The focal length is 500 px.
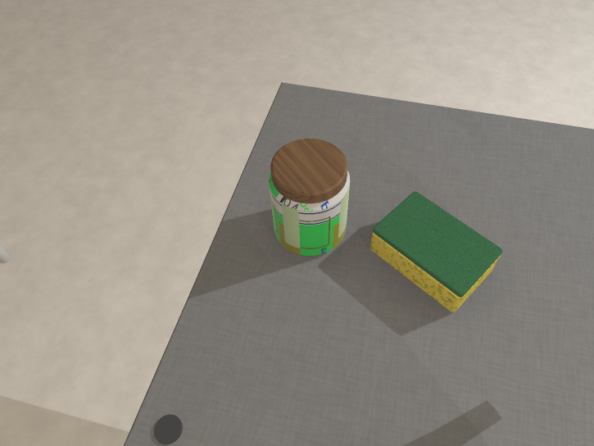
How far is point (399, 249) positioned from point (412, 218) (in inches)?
1.53

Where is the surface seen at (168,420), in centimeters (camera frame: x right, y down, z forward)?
(-10.6, 16.3, 40.9)

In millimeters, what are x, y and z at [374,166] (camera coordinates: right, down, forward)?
(90, -66, 571)

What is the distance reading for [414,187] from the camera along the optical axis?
551 mm

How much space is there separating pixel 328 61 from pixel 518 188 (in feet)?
4.261

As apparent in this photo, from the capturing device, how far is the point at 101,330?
1.156 m

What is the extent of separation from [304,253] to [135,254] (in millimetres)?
892

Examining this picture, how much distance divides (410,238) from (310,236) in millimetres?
94

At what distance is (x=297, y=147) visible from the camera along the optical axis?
454mm

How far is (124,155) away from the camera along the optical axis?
1487mm

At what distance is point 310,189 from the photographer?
1.391ft

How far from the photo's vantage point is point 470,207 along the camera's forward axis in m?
0.531

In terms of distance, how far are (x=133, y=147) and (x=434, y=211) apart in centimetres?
121.8

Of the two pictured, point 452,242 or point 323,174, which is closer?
point 323,174

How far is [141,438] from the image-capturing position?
0.404 metres

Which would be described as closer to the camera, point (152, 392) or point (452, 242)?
point (152, 392)

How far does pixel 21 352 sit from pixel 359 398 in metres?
0.993

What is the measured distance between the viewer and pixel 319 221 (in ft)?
1.475

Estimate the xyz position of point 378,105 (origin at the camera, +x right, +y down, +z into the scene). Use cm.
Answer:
(10.4, -15.0, 63.2)

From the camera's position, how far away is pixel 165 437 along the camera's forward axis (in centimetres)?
40.2
